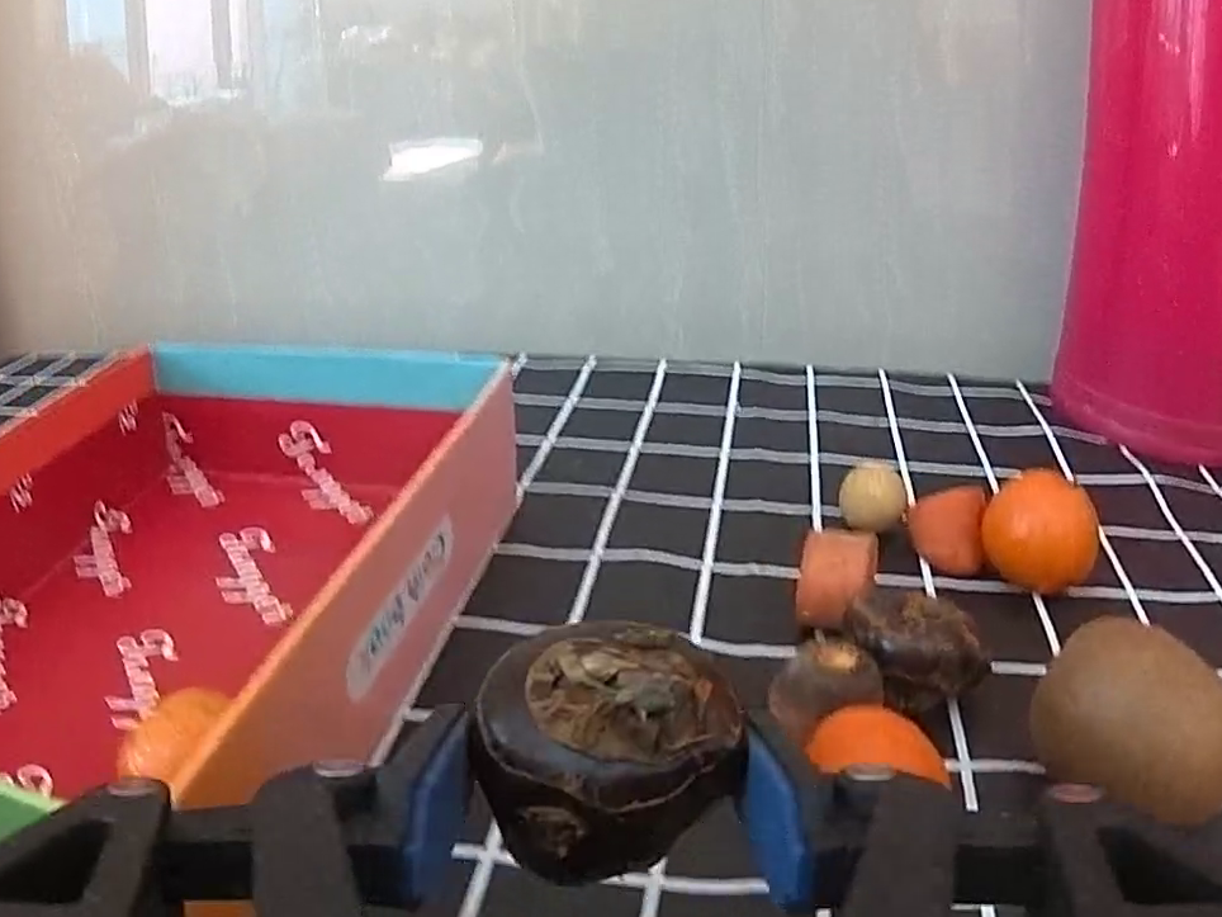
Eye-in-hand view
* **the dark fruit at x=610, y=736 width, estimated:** 3cm
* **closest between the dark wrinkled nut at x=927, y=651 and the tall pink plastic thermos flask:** the dark wrinkled nut
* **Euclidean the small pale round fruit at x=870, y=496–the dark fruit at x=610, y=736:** 24cm
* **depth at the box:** 35cm
